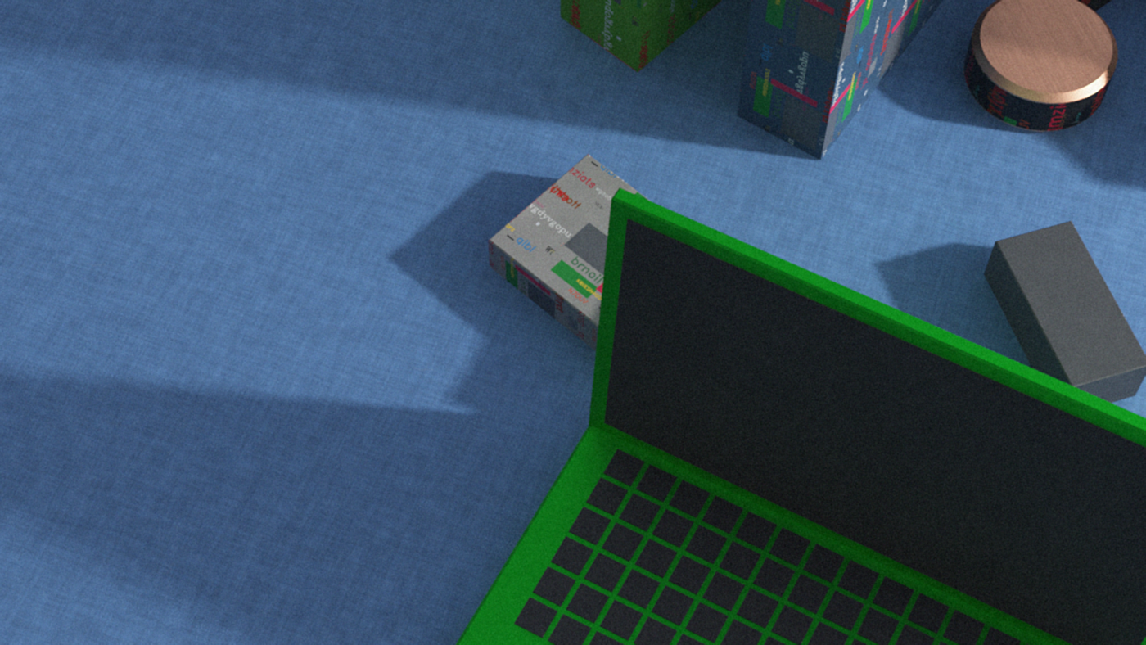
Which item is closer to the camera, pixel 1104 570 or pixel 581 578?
pixel 1104 570

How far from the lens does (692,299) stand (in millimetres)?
877

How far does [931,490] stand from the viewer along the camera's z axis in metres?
0.894

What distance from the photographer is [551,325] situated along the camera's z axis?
1048 millimetres

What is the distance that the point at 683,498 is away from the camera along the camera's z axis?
0.978 m

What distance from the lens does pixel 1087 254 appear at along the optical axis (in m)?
1.032

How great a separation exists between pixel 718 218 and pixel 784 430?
8.00 inches

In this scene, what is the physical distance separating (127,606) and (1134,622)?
49.4 centimetres

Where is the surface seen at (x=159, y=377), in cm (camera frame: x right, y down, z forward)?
(-22.5, 3.0, 102.9)

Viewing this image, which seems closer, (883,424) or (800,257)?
(883,424)

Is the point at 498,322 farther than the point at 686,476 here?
Yes

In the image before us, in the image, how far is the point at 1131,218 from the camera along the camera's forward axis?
3.566 ft

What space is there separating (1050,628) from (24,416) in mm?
544

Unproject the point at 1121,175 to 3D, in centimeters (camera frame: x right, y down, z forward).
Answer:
(31.9, -8.5, 110.3)

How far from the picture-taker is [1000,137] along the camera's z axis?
1117mm

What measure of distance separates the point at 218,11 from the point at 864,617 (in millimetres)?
543

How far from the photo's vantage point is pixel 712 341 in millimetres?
894
